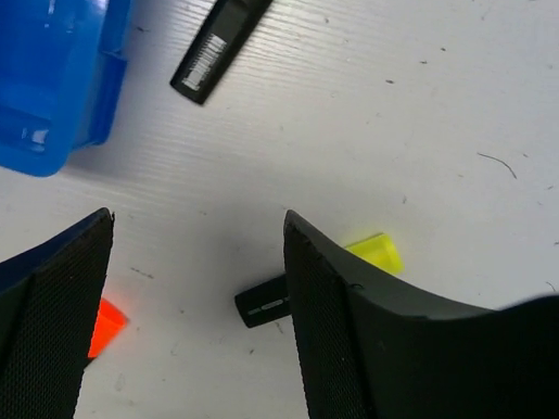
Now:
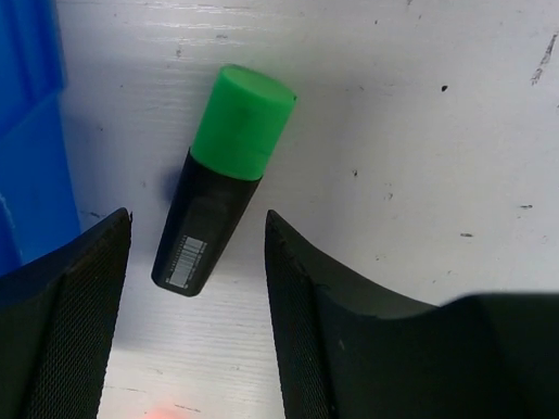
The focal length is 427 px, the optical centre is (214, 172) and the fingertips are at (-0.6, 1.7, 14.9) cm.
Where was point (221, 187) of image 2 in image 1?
out of view
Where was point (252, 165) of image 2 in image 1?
out of view
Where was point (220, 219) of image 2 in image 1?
[241, 22]
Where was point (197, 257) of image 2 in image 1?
[215, 57]
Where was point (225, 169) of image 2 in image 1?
out of view
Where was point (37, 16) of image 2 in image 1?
out of view
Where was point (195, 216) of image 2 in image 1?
[225, 16]
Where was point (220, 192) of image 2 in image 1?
out of view
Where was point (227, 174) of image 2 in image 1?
out of view
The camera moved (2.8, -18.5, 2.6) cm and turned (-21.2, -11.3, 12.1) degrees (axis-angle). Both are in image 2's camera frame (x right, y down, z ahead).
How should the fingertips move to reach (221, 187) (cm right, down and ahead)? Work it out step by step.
Same point in image 1: out of view, so can't triangulate
Estimated depth ≈ 14.7 cm
Right of the camera = (x - centre x) × depth / focal length = (221 - 214) × 14.7 / 427 = 0.2 cm
Down from the camera = (y - centre y) × depth / focal length = (187 - 172) × 14.7 / 427 = 0.5 cm
Offset = (right, down, depth) - fingertips = (0.2, 0.5, 14.7) - (-0.6, 1.7, 14.9) = (0.8, -1.2, -0.2) cm
Between the fingers? maybe
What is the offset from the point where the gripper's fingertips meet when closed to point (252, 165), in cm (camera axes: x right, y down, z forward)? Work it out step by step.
Same point in image 1: out of view, so can't triangulate
Estimated depth ≈ 14.3 cm
Right of the camera = (x - centre x) × depth / focal length = (252 - 214) × 14.3 / 427 = 1.3 cm
Down from the camera = (y - centre y) × depth / focal length = (165 - 172) × 14.3 / 427 = -0.2 cm
Offset = (right, down, depth) - fingertips = (1.3, -0.2, 14.3) - (-0.6, 1.7, 14.9) = (1.9, -1.9, -0.6) cm
Between the fingers? maybe
